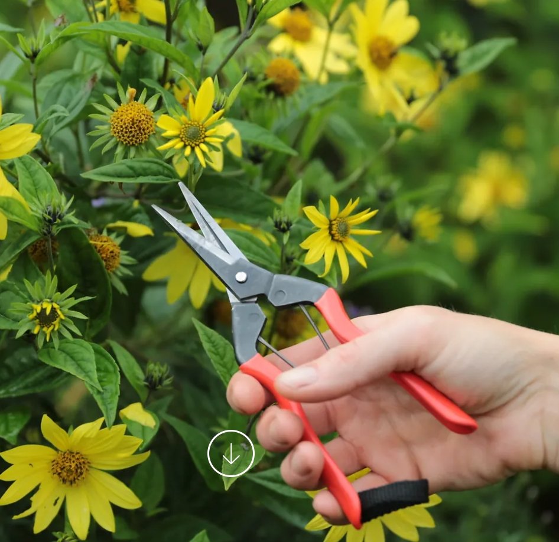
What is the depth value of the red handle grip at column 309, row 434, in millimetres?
577 millimeters.
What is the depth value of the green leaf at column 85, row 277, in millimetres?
596 millimeters.
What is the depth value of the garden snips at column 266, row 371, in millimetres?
581 millimeters.
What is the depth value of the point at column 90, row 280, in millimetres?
598 millimeters.
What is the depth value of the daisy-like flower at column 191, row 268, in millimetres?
671 millimeters.
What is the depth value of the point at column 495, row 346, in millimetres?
622 millimeters.
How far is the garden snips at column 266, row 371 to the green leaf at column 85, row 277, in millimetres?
102 millimeters.
